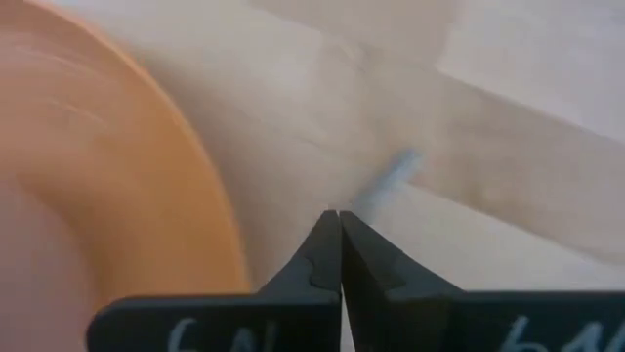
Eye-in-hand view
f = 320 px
The z-distance from the camera to the spot at pixel (440, 60) is 127 millimeters.
Checking the spot at pixel (571, 286) against the spot at pixel (25, 151), the farther from the camera turns out to be the spot at pixel (25, 151).
From the lens, the spot at pixel (277, 179) is about 141 millimeters away.
Going straight from the spot at pixel (388, 268) to the spot at pixel (571, 286) covers 118 millimeters.
The depth at the spot at pixel (121, 38) is 141 millimeters.
Measured from the camera, the spot at pixel (388, 268) is 67 millimeters away.
